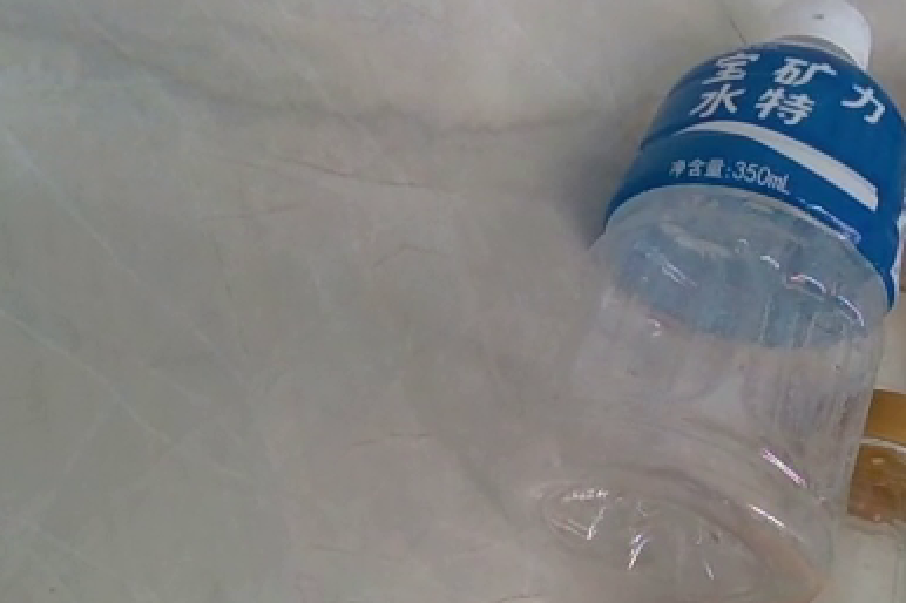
I'm about to grab the blue-labelled bottle. How wide is it (millimetres)? Just the number.

62

Which object, the gold cap or the blue-labelled bottle, has more distance to the camera?

gold cap

